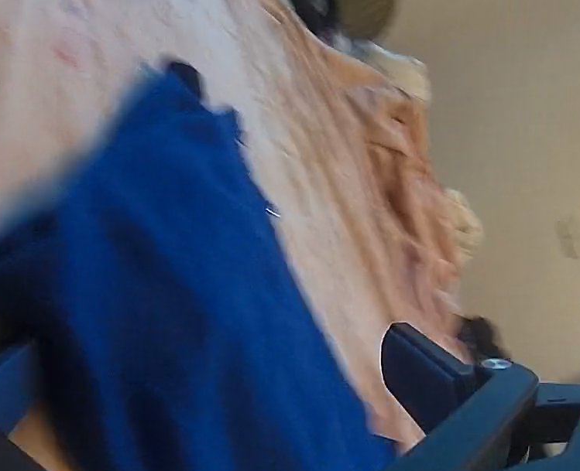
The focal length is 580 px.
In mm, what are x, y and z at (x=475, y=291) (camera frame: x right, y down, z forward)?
(794, 246, 2396)

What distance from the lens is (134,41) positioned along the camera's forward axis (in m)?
0.289

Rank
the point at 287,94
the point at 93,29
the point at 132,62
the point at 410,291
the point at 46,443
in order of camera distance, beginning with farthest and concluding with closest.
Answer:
the point at 410,291, the point at 287,94, the point at 132,62, the point at 93,29, the point at 46,443

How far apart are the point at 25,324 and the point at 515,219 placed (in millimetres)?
2483

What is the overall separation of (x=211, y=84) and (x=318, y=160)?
11.89 inches

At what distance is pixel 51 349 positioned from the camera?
0.428ft

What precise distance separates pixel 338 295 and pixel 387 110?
62.9 cm

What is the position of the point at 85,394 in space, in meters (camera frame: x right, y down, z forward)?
(-0.049, 0.040, 0.134)

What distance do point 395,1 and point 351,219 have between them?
1.816 meters

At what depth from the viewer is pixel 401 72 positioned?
112.4 cm

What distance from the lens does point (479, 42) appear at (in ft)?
8.246

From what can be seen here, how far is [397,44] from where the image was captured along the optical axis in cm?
260.2

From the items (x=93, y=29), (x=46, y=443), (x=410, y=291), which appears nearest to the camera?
(x=46, y=443)

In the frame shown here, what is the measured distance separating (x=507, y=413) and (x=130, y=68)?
247mm

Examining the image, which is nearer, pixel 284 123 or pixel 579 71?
pixel 284 123

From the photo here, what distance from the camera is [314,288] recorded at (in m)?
0.468

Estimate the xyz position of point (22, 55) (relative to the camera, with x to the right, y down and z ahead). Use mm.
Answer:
(-94, -64, 183)

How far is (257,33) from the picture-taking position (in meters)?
0.635

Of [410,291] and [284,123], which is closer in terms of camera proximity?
[284,123]

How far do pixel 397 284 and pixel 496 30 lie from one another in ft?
6.829

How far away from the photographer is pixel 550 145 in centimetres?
237.4

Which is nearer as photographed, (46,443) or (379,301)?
(46,443)

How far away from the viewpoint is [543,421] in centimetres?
9.1
